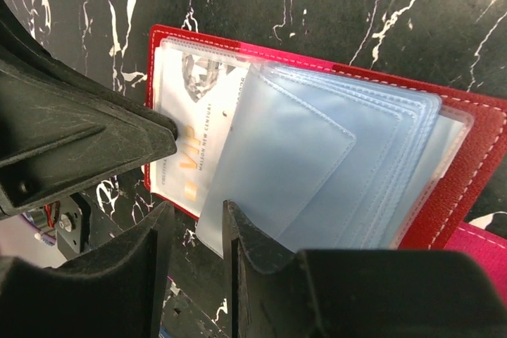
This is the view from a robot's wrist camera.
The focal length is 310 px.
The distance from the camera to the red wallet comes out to 100mm.
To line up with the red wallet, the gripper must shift right.
